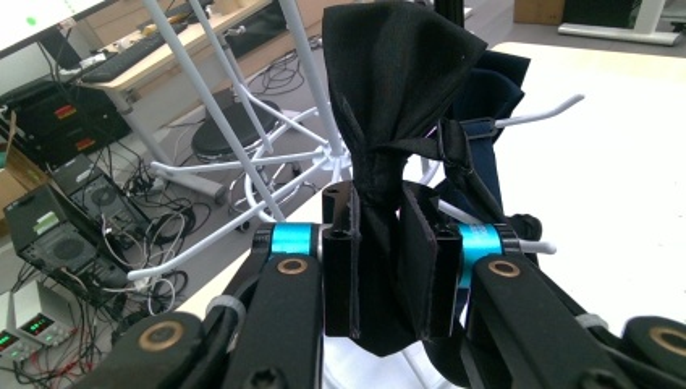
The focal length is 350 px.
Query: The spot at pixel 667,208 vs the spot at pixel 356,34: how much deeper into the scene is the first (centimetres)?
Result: 24.2
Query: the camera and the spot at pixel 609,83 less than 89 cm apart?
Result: yes
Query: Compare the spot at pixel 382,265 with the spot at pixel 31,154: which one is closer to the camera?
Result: spot at pixel 382,265
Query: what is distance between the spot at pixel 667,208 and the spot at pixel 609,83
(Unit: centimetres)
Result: 23.1
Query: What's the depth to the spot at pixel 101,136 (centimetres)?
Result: 230.7
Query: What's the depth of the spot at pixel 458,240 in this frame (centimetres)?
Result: 7.3
